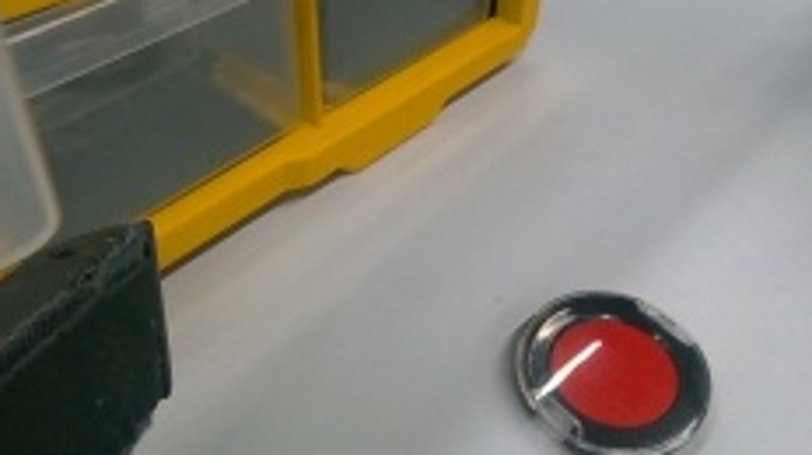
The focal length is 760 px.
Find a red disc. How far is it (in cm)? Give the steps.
Position in the image: (614, 376)
Edge pixels: (554, 372), (677, 372)
Size in pixels = 677 - 554 = 123 px
Physical size: about 4.0 cm
Depth = focal length * physical size / size in pixels = 760 * 4.0 / 123 = 24.7 cm
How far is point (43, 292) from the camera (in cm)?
6.9
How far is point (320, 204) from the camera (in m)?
0.300
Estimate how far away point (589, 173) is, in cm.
32.9
